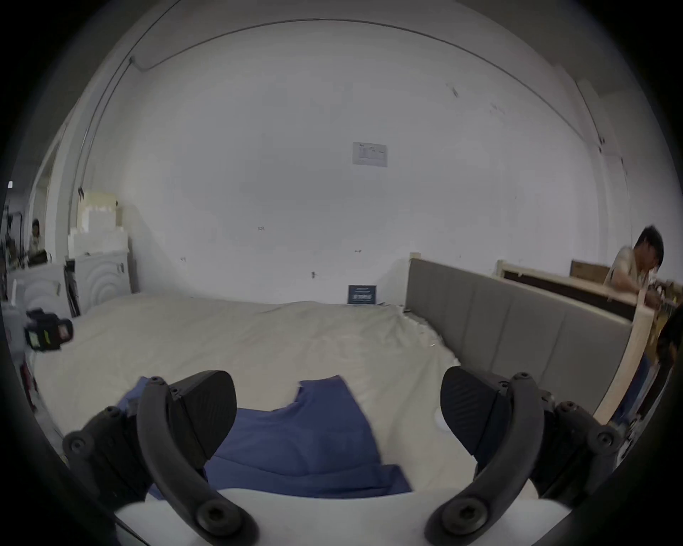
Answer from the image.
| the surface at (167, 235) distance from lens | 113.0 cm |
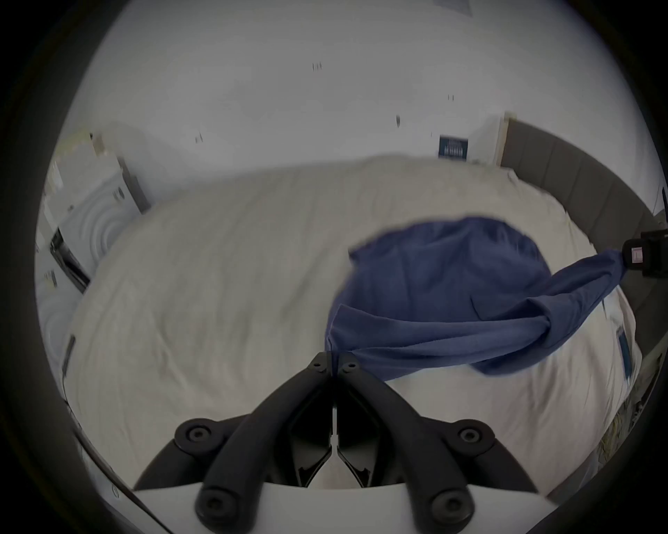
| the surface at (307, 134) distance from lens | 76.0 cm |
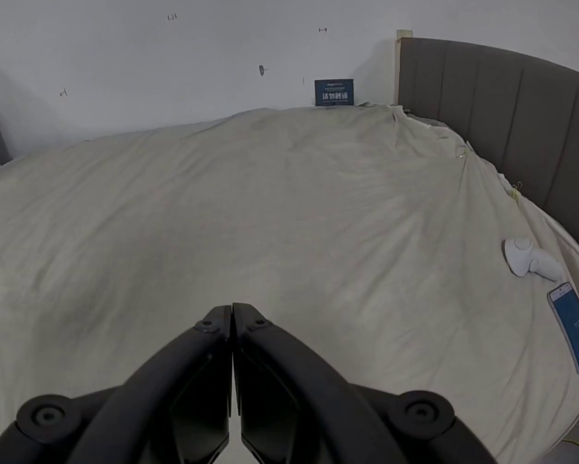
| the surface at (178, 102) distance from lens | 95.9 cm |
